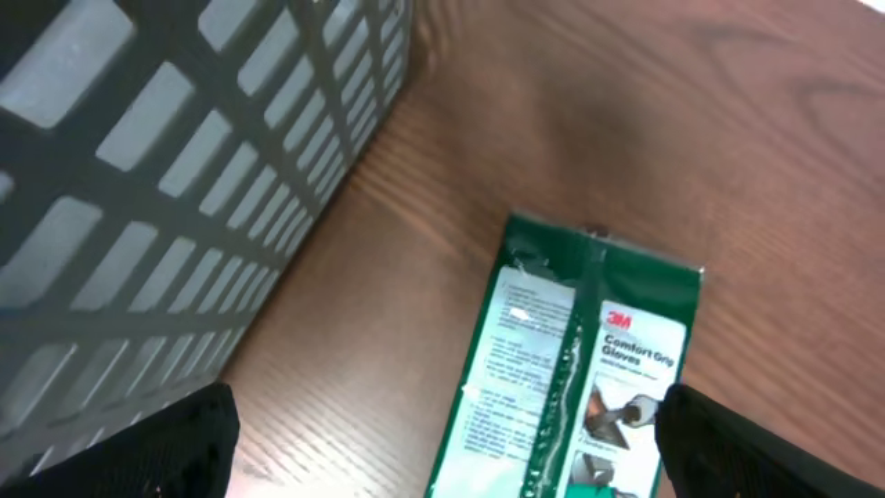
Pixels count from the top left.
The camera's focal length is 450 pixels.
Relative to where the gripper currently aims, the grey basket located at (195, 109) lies 0.063 meters left and 0.054 meters up.
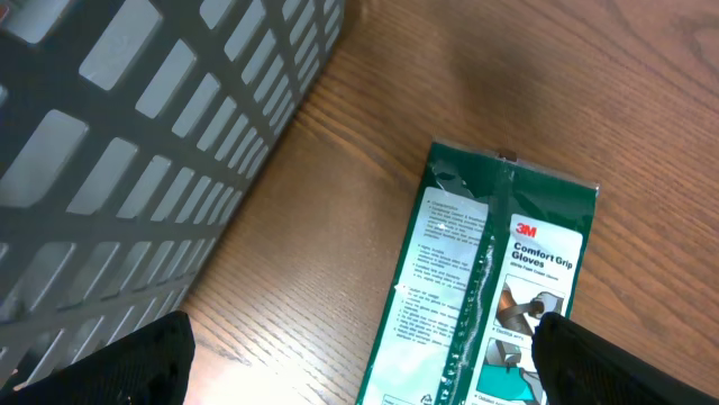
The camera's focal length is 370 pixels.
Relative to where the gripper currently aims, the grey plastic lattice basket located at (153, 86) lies 0.068 meters left and 0.054 meters up.
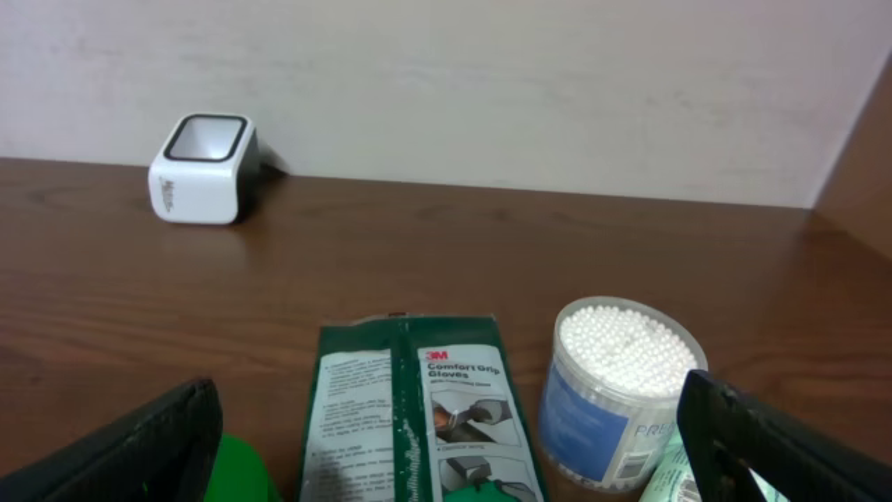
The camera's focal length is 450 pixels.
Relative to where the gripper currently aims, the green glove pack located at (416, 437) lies 0.016 meters left and 0.135 meters down.
